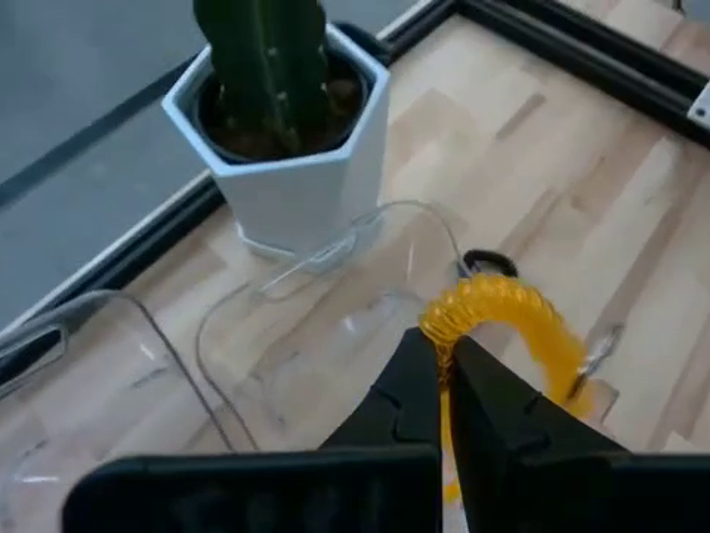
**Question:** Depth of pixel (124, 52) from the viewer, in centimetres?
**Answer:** 184.1 centimetres

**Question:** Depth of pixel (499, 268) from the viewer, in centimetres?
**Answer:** 39.8 centimetres

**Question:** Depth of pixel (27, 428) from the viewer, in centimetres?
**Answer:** 36.2 centimetres

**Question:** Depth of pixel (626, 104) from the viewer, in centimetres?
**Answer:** 47.8 centimetres

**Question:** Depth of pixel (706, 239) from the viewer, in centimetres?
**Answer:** 40.2 centimetres

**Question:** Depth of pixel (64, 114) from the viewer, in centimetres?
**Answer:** 170.6 centimetres

